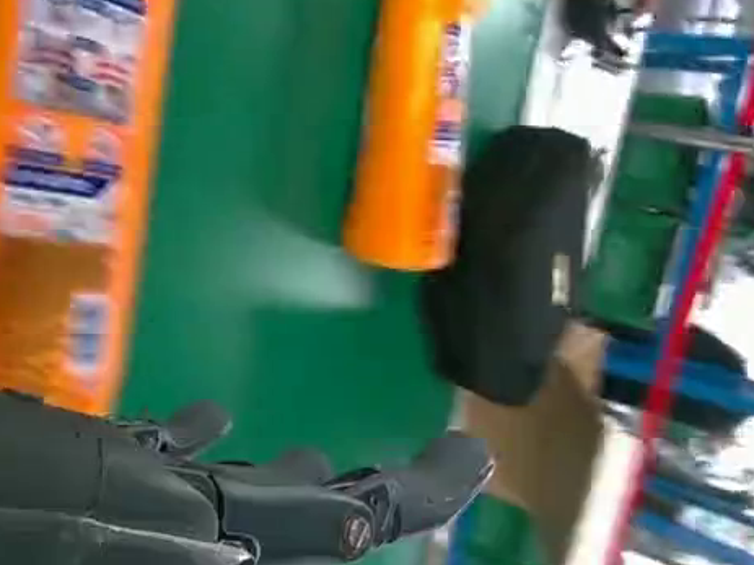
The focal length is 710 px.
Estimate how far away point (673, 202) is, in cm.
250.4
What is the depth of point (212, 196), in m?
0.438
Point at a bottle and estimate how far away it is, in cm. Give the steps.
Pixel: (406, 201)
Opposite edges: (374, 70), (467, 85)
Apparent span = sqrt((467 - 374)**2 + (85 - 70)**2) = 94 px
Real span ~ 7.0 cm
Distance = focal length * real span / apparent span = 710 * 7.0 / 94 = 52.9 cm
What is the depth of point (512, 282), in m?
0.670
